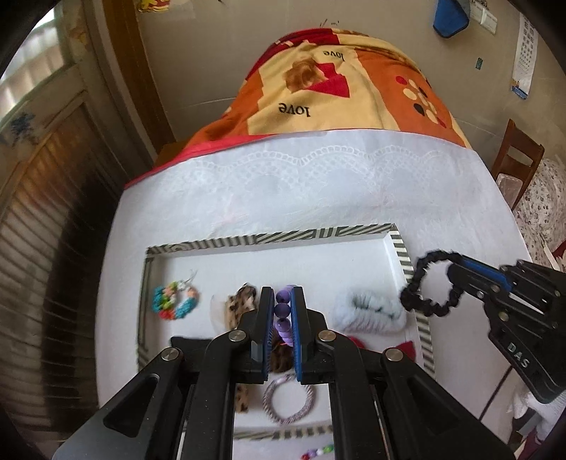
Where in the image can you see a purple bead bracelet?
[283, 311]

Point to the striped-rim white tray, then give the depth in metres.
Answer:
(318, 235), 0.263 metres

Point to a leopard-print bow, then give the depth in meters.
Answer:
(241,300), 0.201 meters

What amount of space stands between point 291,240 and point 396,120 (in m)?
0.292

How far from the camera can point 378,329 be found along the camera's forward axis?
0.195m

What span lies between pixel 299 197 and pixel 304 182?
0.079 ft

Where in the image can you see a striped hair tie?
[288, 400]

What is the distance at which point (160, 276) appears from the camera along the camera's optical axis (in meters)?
0.256

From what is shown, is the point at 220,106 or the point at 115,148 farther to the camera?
the point at 220,106

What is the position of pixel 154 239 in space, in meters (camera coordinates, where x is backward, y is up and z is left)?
(-0.282, -0.003, 0.191)

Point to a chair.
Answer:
(512, 155)

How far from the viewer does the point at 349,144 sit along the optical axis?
0.981 ft

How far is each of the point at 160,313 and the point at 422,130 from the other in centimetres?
50.9

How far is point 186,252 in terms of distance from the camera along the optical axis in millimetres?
264

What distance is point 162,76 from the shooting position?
413 mm

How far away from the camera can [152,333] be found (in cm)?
21.4

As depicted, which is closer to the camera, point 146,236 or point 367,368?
point 367,368

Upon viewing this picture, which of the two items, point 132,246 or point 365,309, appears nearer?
point 365,309

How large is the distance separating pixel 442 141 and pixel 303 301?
424 mm

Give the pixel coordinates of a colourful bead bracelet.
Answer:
[175, 300]

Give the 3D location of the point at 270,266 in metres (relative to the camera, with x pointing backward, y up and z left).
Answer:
(-0.267, -0.036, 0.016)

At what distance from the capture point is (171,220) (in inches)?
11.33

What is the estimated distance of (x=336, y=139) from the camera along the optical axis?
301 millimetres
